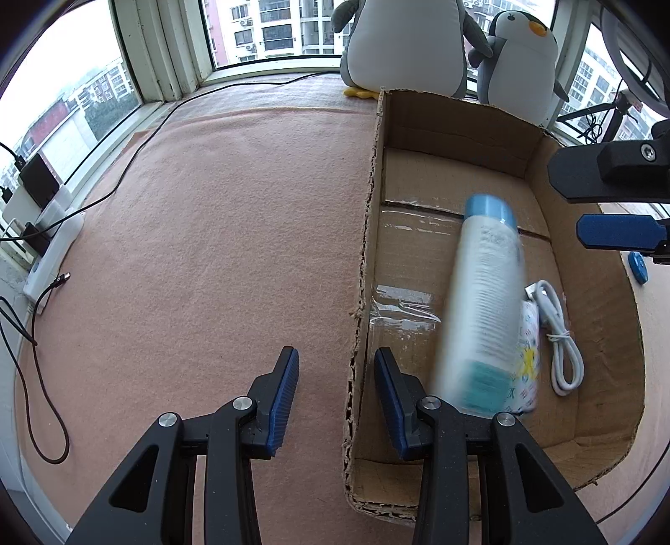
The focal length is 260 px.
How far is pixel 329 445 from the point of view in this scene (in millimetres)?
114

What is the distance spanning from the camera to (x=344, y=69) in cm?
26.8

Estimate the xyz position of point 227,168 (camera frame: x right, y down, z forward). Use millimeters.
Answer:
(-102, -111, 210)

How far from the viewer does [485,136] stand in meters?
0.179

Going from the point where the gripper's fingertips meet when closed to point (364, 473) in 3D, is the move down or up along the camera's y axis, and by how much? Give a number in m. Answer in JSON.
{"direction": "down", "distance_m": 0.051}

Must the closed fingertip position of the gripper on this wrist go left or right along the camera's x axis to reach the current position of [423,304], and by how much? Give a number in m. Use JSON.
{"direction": "right", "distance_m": 0.051}

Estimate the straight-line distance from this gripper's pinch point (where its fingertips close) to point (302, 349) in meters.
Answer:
0.019

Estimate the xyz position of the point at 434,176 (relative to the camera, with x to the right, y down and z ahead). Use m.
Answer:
(0.083, -0.092, 0.193)

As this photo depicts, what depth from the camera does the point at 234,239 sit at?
17.1cm

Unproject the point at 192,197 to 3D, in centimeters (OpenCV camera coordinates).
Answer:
(-12.7, -7.8, 19.3)

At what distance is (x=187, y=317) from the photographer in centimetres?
14.5

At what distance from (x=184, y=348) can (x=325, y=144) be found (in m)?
0.210

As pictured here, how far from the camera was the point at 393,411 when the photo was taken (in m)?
0.078

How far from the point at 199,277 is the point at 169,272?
0.029 metres

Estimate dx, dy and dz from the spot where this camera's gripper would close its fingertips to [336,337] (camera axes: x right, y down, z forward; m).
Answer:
(0.000, -0.007, 0.010)

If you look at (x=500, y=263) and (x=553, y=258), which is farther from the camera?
(x=553, y=258)

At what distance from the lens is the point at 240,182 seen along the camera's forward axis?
0.198 metres

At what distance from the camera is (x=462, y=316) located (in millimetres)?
110

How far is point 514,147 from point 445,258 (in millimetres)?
153

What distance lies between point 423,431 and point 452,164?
0.726 feet

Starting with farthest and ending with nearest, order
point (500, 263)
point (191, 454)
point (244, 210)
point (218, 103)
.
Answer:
point (218, 103) → point (244, 210) → point (500, 263) → point (191, 454)

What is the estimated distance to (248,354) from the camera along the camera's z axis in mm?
136

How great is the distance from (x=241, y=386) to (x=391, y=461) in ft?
0.289

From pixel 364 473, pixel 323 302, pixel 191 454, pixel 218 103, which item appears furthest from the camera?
pixel 218 103

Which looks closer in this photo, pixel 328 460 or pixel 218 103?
pixel 328 460

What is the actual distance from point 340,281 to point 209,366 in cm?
9.4

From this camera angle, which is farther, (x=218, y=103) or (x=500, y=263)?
(x=218, y=103)
